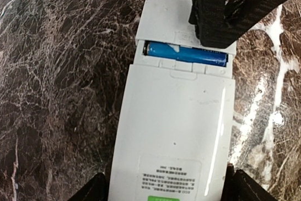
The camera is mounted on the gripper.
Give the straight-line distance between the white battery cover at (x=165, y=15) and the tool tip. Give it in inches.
3.6
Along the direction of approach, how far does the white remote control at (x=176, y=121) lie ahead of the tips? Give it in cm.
0.8
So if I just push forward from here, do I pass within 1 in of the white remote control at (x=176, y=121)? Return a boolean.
false
